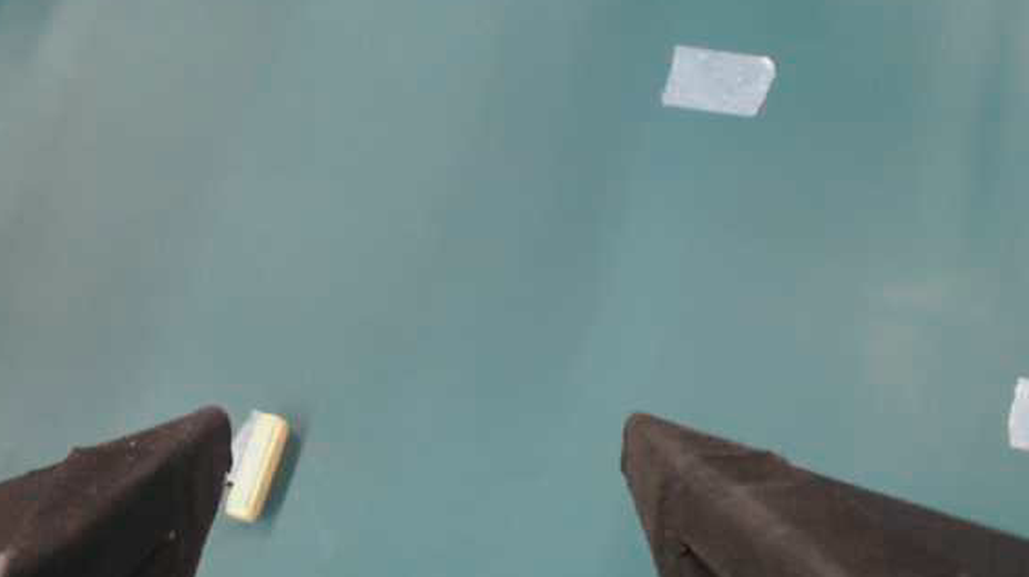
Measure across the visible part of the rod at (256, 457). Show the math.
True size ≈ 2.5 cm
Edges: (236, 519), (272, 413)
Apparent size = √((272 - 236)² + (519 - 413)²) = 112 px
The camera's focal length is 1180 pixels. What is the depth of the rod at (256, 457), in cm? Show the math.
Distance from the camera = focal length · true size / apparent size = 1180 · 2.5 / 112 = 26.3 cm
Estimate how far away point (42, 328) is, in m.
0.284
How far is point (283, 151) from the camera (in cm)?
29.9
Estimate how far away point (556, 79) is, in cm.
30.7
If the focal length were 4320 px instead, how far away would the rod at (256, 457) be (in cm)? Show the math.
Distance from the camera = focal length · true size / apparent size = 4320 · 2.5 / 112 = 96.4 cm
